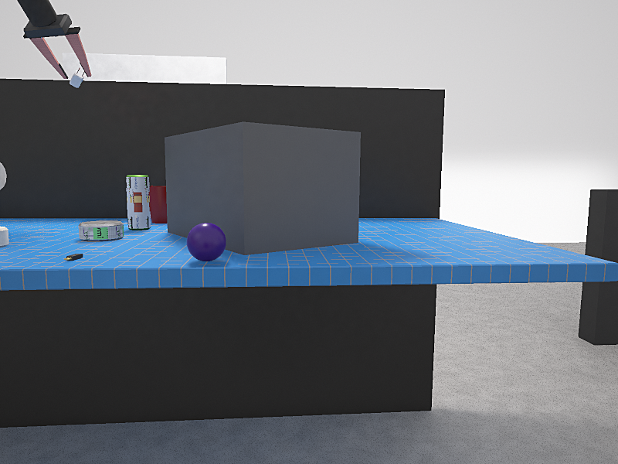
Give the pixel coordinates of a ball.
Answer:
(206,242)

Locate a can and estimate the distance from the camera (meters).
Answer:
(138, 202), 1.076 meters

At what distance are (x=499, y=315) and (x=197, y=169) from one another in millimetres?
2302

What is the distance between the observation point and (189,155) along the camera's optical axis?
915 millimetres

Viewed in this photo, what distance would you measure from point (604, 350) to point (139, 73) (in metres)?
2.73

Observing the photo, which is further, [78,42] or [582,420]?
[582,420]

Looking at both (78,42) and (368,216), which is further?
(368,216)

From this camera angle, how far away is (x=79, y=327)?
4.660 ft

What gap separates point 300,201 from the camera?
0.81 m

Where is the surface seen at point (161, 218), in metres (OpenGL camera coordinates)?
(-0.414, 0.038, -1.249)

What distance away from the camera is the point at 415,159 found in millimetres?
1448

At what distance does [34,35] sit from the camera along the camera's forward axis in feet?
3.33

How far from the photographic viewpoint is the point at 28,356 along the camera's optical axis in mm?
1417

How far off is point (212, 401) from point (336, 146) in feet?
3.41

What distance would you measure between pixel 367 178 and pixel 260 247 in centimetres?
75.2

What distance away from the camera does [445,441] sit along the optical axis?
54.36 inches

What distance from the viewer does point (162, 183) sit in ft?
4.56

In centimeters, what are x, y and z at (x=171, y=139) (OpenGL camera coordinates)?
(-30.8, 20.6, -99.5)

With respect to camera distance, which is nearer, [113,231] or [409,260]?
[409,260]
